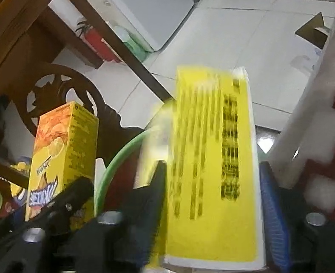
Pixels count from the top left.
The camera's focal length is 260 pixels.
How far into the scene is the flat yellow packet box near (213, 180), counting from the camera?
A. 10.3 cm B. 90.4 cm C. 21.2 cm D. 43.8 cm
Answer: A
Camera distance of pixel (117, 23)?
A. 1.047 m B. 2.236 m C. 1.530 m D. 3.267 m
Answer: C
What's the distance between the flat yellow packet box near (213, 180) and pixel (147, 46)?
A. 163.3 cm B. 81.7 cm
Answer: A
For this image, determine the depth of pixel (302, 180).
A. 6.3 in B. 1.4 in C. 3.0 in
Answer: A
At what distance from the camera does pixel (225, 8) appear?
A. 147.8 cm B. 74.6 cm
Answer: A
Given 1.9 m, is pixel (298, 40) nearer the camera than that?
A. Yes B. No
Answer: A
